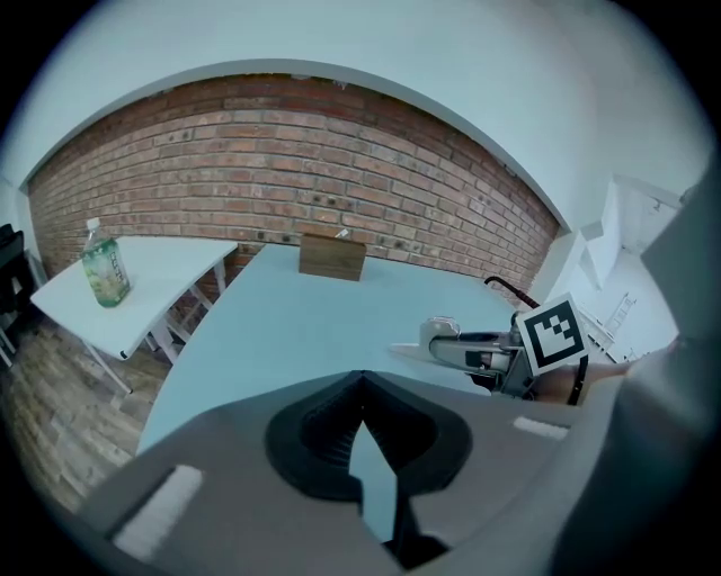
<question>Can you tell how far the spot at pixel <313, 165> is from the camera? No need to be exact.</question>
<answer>528 millimetres</answer>
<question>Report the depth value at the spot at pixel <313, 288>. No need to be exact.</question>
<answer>436 millimetres</answer>
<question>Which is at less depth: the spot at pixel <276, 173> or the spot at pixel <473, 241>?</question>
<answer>the spot at pixel <276, 173></answer>
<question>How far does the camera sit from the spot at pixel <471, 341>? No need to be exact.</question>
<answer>186 millimetres</answer>
